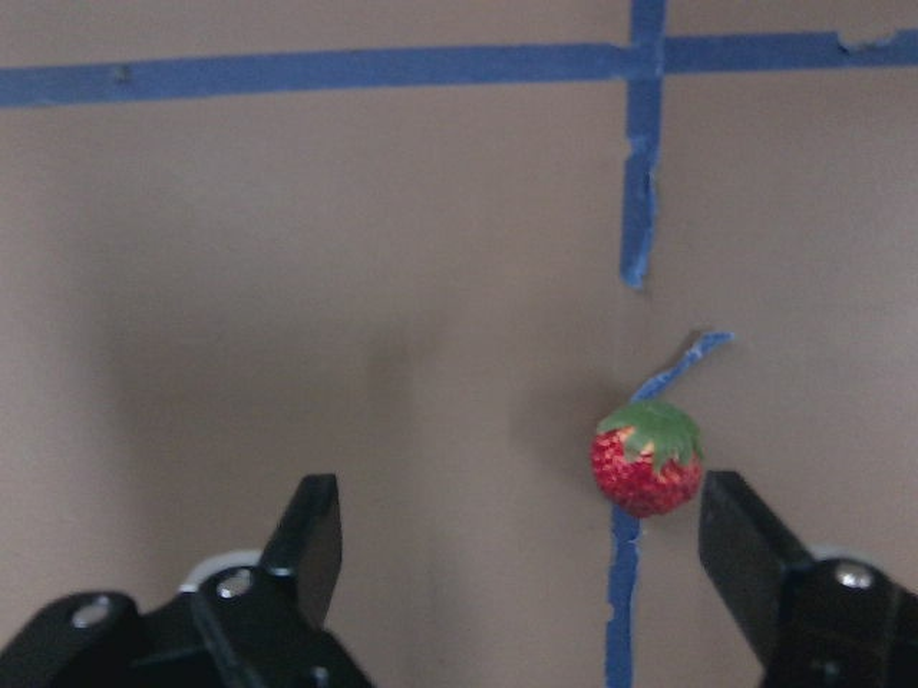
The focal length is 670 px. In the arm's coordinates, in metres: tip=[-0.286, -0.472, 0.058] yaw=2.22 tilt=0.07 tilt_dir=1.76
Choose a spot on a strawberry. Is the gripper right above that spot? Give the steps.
Strawberry: at (646, 445)
Spot straight below the gripper: (499, 419)
Error right in the image ≈ 0.040 m
Error up in the image ≈ 0.001 m
Image right, in the arm's axes = (cos(yaw), sin(yaw)) = (cos(2.22), sin(2.22)) = (-0.605, 0.797)
Image up, in the arm's axes = (-sin(yaw), cos(yaw)) = (-0.797, -0.605)
Move = error right × image right + error up × image up = 0.040 × (-0.605, 0.797) + 0.001 × (-0.797, -0.605) = (-0.025, 0.031) m
Goal = tip + move = (-0.286, -0.472) + (-0.025, 0.031) = (-0.311, -0.441) m
Length of the move = √((-0.025)² + 0.031²) = 0.040 m
Lined up (within 0.02 m)? 0.040 ≥ 0.02, so no
